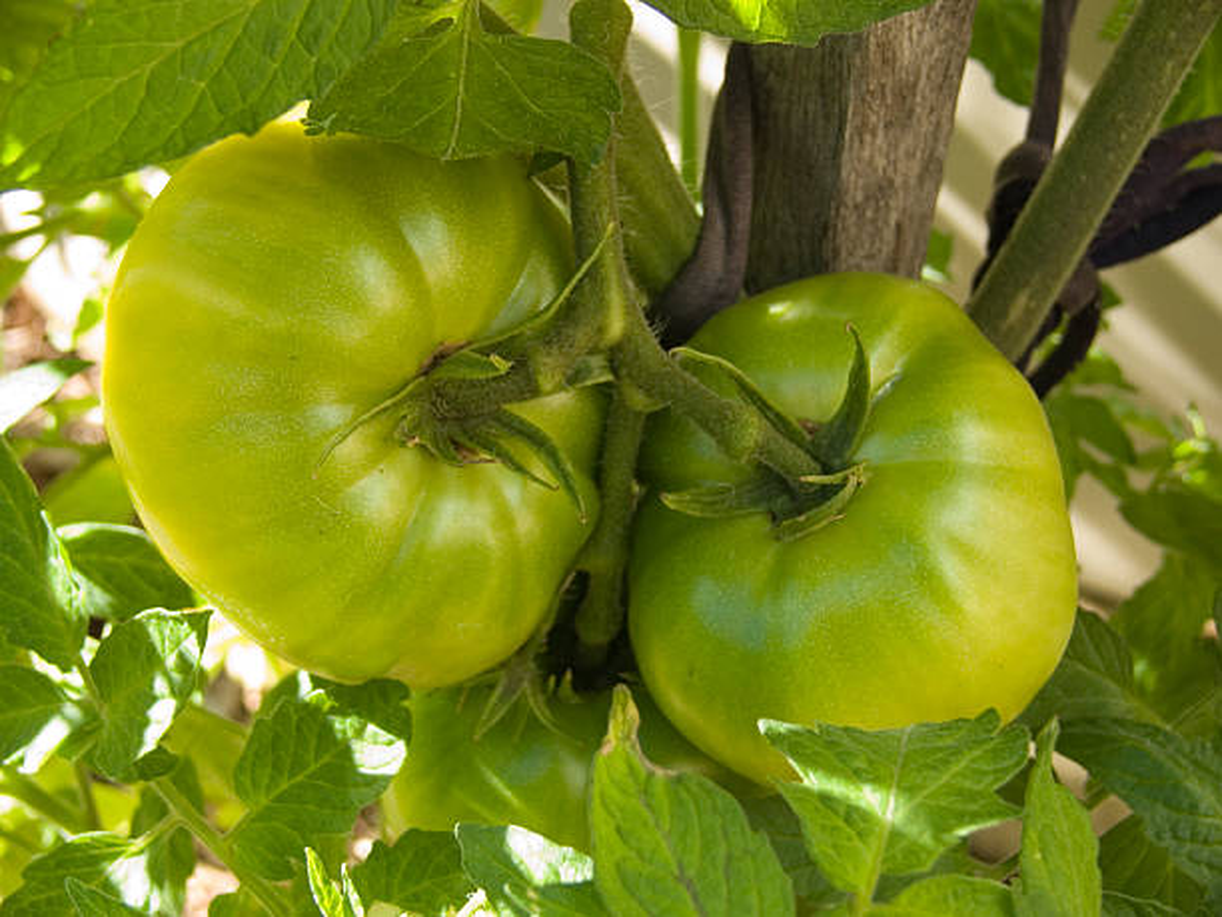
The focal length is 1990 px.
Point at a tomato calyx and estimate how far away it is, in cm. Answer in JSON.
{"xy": [813, 438], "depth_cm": 33.7}
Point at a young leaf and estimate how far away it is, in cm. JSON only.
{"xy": [895, 792], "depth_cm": 26.7}
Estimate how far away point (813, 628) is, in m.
0.32
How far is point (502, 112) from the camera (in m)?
0.29
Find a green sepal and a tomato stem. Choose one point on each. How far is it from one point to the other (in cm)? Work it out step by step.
Green sepal: at (845, 414), depth ≈ 33.1 cm
Tomato stem: at (610, 534), depth ≈ 33.9 cm
Gap in the image plane ≈ 4.4 cm
Depth gap = 33.9 - 33.1 = 0.8 cm
Straight-line distance = sqrt(gap in the image plane^2 + depth gap^2) = sqrt(4.4^2 + 0.8^2) = 4.5 cm
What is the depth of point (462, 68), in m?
0.29
